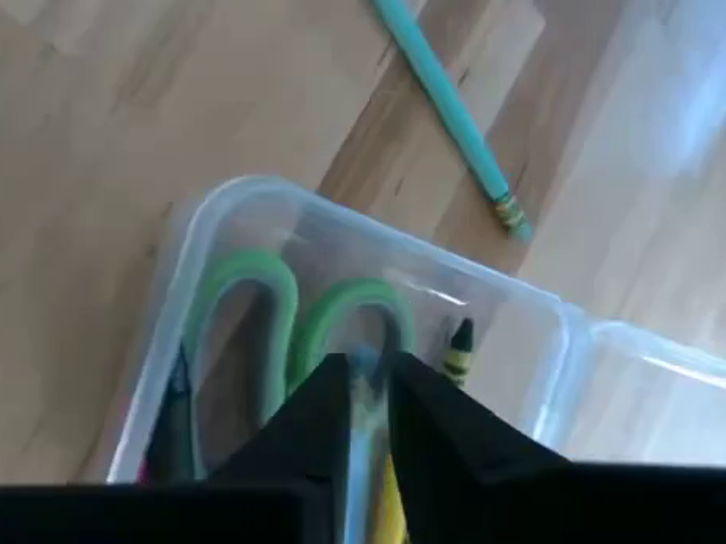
If I want a cropped picture showing the yellow-green crayon at 461,341 without the green-handled scissors at 297,339, should I cut from the right or left side?
Answer: Left
Which way should a wrist camera swing, left or right, to re-center its view from the green-handled scissors at 297,339 to the yellow-green crayon at 461,341?
Answer: Right
